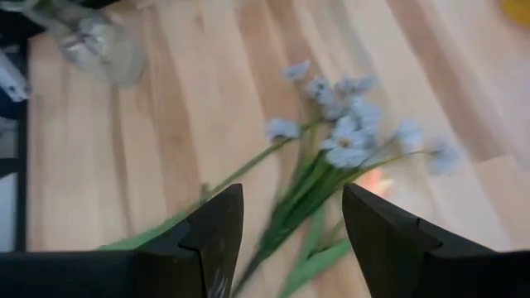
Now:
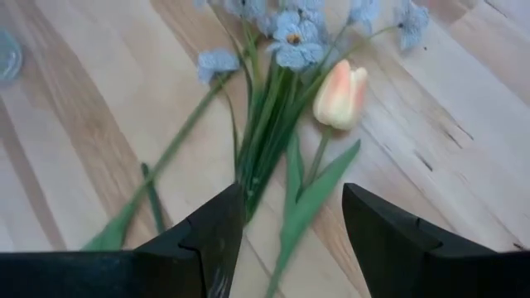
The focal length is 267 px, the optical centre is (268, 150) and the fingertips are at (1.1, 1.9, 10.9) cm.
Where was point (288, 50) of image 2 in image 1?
[337, 152]
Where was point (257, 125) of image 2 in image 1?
[297, 192]
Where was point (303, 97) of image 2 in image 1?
[337, 185]
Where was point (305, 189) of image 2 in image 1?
[315, 253]
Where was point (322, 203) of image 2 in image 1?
[325, 269]
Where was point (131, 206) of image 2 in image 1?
[185, 213]
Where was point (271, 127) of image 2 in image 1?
[306, 198]
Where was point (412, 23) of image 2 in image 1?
[446, 154]
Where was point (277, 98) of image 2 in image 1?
[318, 178]
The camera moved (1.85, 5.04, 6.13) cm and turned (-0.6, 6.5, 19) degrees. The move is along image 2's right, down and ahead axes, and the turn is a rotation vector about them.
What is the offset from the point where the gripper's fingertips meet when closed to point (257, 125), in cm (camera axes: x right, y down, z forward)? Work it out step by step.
Match in image 1: (297, 192)
Lens distortion: small
Without the rotation = (297, 192) rotated by (0.6, -6.5, -19) degrees = (279, 182)
Shift in y = 182 − 125 = 57 px
Pixels from centre = 182 − 150 = 32 px
Depth = (focal length × move down − pixels from centre × move ahead) ÷ shift = (267 × 5.04 − 32 × 6.13) ÷ 57 = (1345.68 − 196.16) ÷ 57 = 1149.52 ÷ 57 = 20.2 cm
Right of the camera = (x − centre x) × depth ÷ focal length = (257 − 268) × 20.2 ÷ 267 = -0.8 cm
Down from the camera = (y − centre y) × depth ÷ focal length = (125 − 150) × 20.2 ÷ 267 = -1.9 cm
Offset = (right, down, depth) − fingertips = (-0.8, -1.9, 20.2) − (1.1, 1.9, 10.9) = (-1.9, -3.8, 9.3) cm
Would the fingertips close on that exact spot? no
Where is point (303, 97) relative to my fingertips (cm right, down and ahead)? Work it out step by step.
Match in image 1: (337, 185)
Lens distortion: small
Without the rotation = (337, 185) rotated by (0.6, -6.5, -19) degrees = (313, 163)
Shift in y = 163 − 97 = 66 px
Pixels from centre = 163 − 150 = 13 px
Depth = (focal length × move down − pixels from centre × move ahead) ÷ shift = (267 × 5.04 − 13 × 6.13) ÷ 66 = (1345.68 − 79.69) ÷ 66 = 1265.99 ÷ 66 = 19.2 cm
Right of the camera = (x − centre x) × depth ÷ focal length = (303 − 268) × 19.2 ÷ 267 = 2.5 cm
Down from the camera = (y − centre y) × depth ÷ focal length = (97 − 150) × 19.2 ÷ 267 = -3.8 cm
Offset = (right, down, depth) − fingertips = (2.5, -3.8, 19.2) − (1.1, 1.9, 10.9) = (1.4, -5.7, 8.3) cm
Would the fingertips close on that exact spot? no
